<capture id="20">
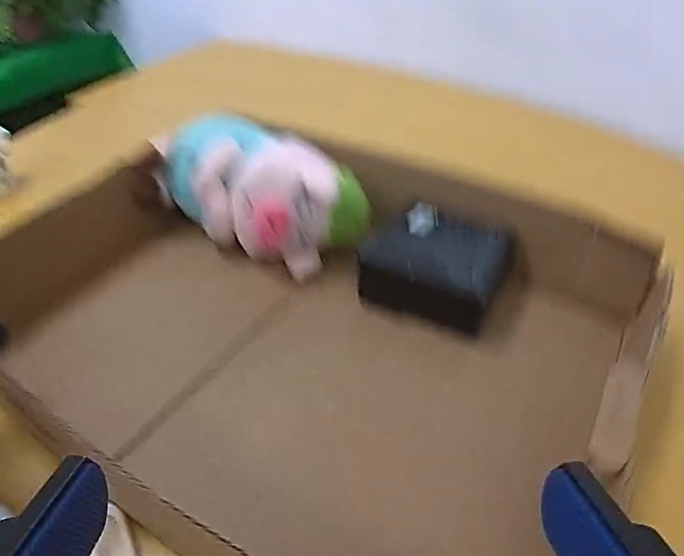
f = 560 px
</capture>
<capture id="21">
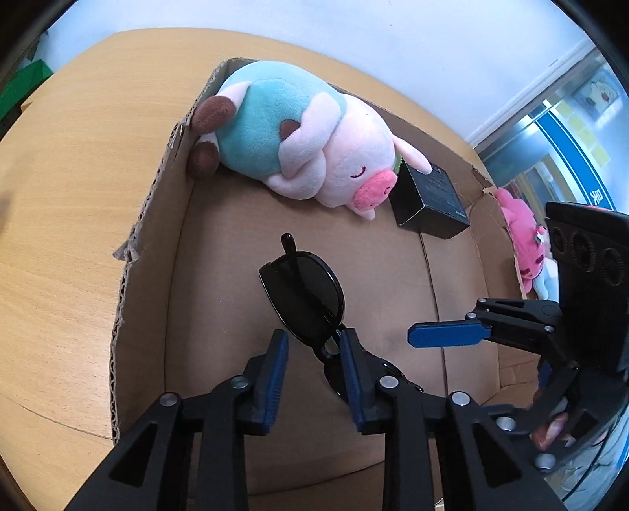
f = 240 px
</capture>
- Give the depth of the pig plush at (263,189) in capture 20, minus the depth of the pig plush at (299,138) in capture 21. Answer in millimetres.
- 274mm.
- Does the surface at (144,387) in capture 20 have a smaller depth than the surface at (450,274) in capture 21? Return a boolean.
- False
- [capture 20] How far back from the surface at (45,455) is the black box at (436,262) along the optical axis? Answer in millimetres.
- ~87mm.
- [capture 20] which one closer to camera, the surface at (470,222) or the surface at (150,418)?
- The surface at (150,418).
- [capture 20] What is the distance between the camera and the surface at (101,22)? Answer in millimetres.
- ~1207mm.
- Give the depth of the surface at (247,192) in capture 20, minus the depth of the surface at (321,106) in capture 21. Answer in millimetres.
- 287mm.
